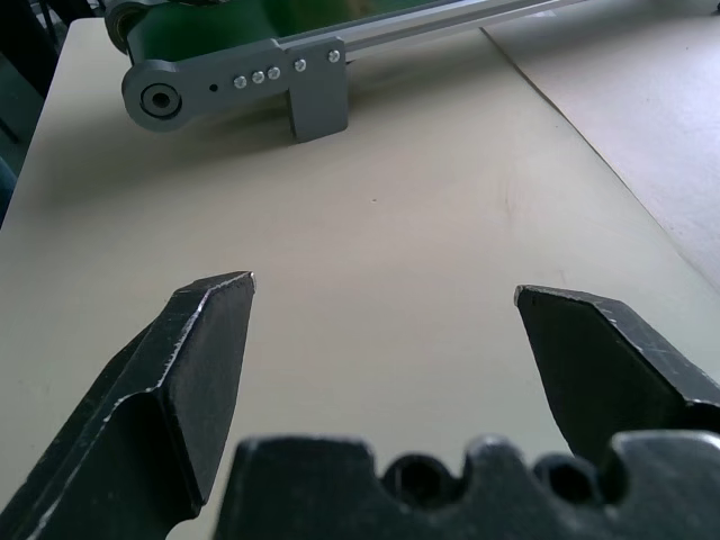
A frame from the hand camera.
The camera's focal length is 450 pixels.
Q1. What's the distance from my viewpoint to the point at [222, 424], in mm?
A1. 78mm

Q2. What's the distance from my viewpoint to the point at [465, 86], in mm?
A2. 366mm

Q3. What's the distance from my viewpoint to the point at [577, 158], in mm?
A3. 311mm

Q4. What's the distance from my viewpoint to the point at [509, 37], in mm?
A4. 408mm

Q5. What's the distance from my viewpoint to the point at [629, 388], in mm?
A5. 67mm

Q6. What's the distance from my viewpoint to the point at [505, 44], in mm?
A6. 400mm

